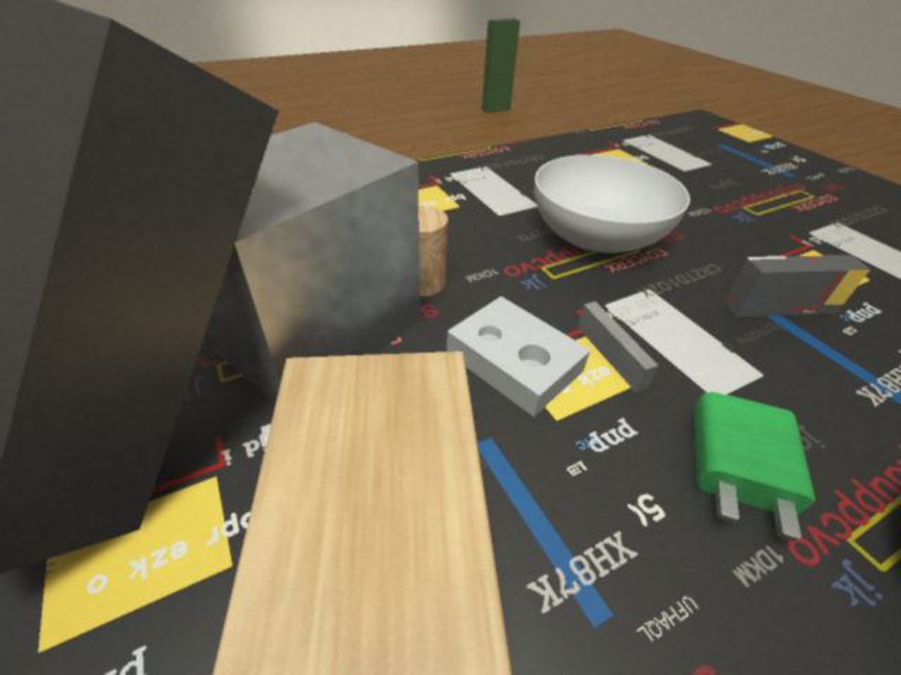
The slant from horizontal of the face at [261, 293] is 90 degrees.
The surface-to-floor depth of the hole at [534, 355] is 0.5 inches.
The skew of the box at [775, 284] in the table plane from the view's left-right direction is 5 degrees.
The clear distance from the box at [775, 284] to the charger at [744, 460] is 3.5 inches.
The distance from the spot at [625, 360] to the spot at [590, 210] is 6.7 inches.
